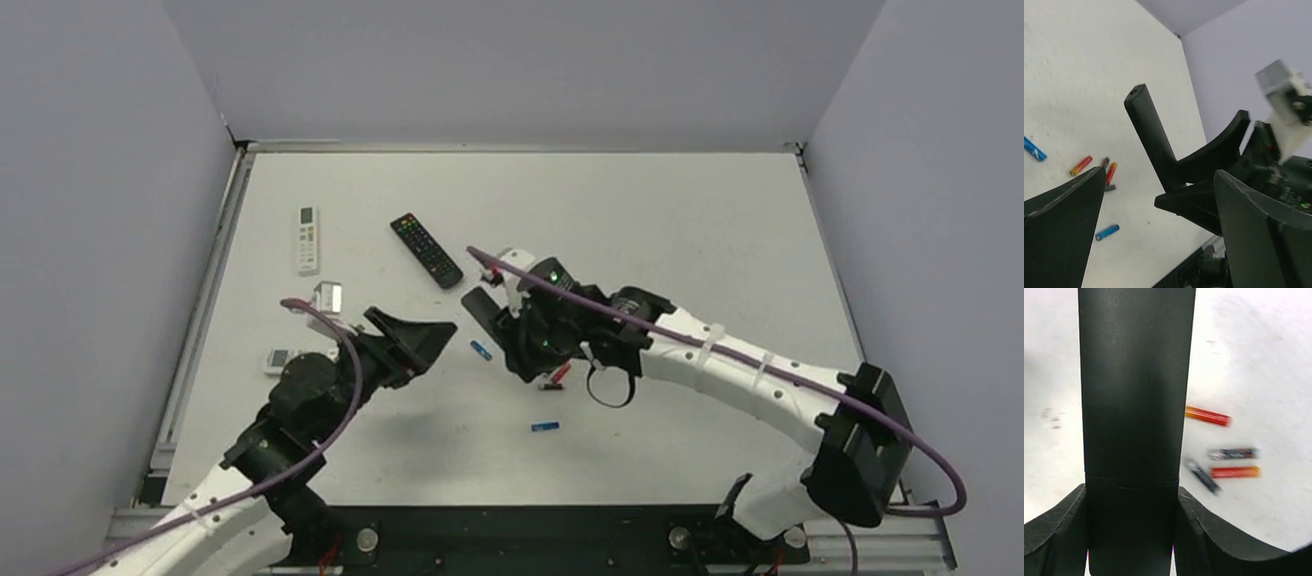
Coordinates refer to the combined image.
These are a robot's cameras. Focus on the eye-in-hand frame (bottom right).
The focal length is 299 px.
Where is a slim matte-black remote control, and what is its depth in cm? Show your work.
Pixel: (1134, 410)
Endpoints: (1083, 430), (1182, 430)
Size in the image = 1182 - 1083 = 99 px
Physical size ≈ 3.8 cm
Distance from the camera = focal length · physical size / size in the image = 299 · 3.8 / 99 = 11.5 cm
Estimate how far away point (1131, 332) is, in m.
0.100
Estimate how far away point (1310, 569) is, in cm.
3.8
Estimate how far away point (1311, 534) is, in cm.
28.3
